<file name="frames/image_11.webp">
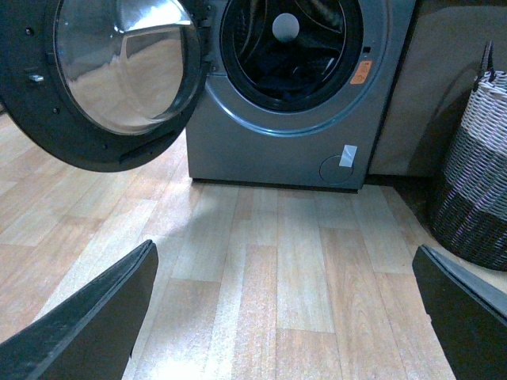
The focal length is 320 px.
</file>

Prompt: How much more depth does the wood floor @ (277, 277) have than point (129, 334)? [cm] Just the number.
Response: 71.2

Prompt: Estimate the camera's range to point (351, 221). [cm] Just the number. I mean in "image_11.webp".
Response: 100.2

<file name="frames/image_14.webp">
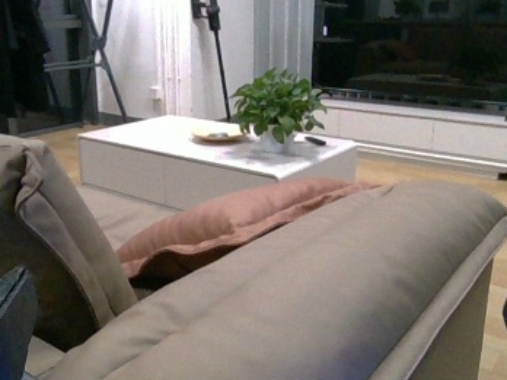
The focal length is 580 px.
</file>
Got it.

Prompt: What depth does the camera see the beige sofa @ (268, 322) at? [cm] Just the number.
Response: 56.8

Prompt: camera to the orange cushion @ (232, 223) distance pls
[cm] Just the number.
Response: 100.5

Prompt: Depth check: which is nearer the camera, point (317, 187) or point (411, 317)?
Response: point (411, 317)

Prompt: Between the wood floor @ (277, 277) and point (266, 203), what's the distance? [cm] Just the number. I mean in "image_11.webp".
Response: 31.3

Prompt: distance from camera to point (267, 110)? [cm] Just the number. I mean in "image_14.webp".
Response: 250.2

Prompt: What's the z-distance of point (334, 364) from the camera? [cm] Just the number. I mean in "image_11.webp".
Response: 61.0

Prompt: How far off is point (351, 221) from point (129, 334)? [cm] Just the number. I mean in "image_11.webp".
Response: 98.2

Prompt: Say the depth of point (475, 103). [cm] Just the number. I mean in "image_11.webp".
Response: 79.3

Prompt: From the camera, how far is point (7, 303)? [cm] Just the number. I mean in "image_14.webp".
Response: 8.5

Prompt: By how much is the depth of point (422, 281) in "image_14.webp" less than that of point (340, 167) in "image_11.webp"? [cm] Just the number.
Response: 30.7

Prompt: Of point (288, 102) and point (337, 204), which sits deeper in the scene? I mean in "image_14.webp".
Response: point (288, 102)

